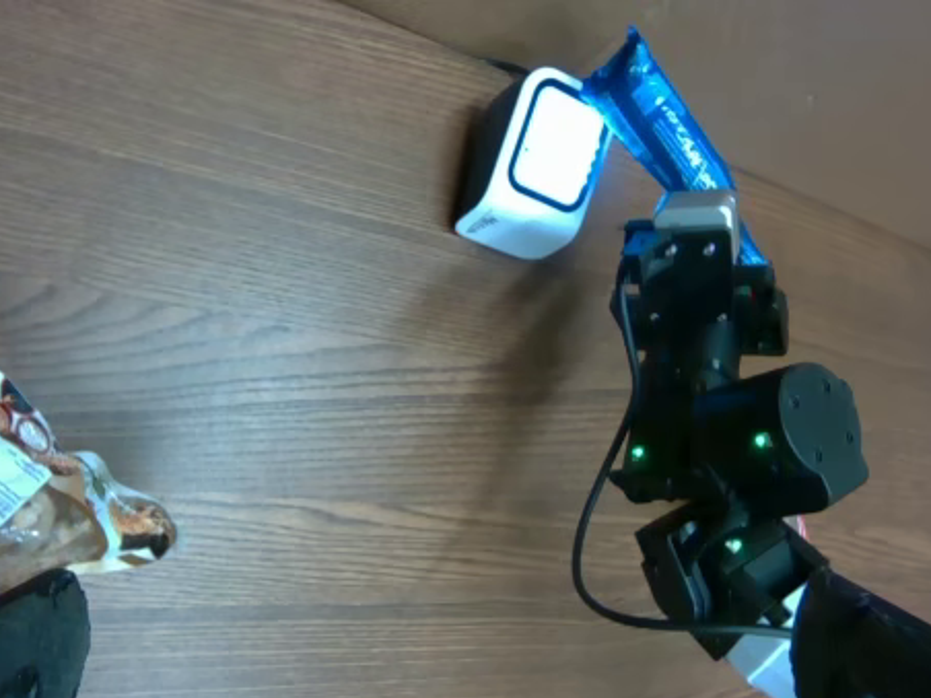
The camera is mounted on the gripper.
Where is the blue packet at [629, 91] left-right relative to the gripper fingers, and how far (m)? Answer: 0.128 m right
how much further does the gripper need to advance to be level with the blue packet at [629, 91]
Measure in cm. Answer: 39.4 cm
